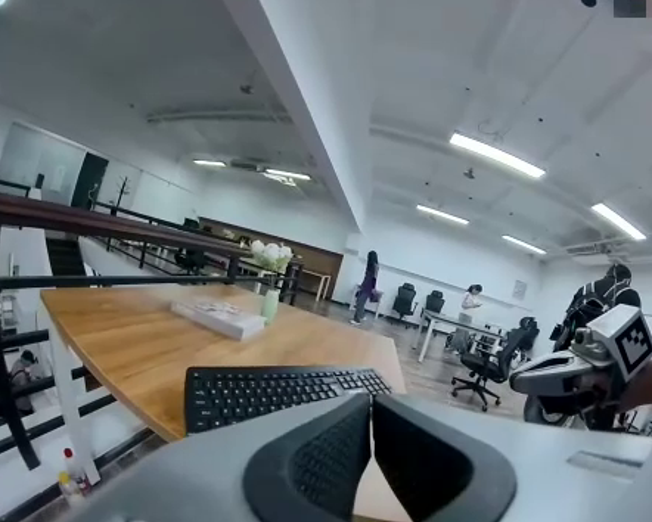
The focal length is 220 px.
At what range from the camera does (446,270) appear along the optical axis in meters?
5.41

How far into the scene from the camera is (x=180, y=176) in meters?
6.29

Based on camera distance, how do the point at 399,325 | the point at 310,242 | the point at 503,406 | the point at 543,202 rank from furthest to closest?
the point at 310,242 > the point at 399,325 > the point at 543,202 > the point at 503,406

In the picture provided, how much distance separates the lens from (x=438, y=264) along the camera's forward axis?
17.934ft

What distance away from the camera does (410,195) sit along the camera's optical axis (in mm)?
5278

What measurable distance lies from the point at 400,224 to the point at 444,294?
7.405ft

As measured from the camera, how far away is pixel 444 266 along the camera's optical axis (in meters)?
5.43

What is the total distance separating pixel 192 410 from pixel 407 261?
5.89 metres

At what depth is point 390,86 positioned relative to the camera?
2.58m

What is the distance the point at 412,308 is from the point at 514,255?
345.0 centimetres

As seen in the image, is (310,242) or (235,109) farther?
(310,242)

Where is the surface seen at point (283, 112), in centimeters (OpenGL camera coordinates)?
(-81.7, 262.2, -369.2)

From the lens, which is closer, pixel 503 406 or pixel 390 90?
pixel 503 406

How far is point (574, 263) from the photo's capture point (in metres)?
3.67

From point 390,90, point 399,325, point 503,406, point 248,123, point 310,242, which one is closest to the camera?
point 503,406

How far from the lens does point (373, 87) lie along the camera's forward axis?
270.8cm

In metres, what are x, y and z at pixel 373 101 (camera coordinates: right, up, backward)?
(0.616, 2.425, -2.966)

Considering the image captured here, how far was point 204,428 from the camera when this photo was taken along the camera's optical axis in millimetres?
251

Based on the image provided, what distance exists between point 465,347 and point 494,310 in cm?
225.0

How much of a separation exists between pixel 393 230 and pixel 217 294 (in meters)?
5.38

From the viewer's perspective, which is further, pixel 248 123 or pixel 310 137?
pixel 248 123

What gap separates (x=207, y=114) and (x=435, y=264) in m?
6.45

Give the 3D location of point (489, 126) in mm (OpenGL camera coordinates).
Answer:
(2152, 1988, -2381)
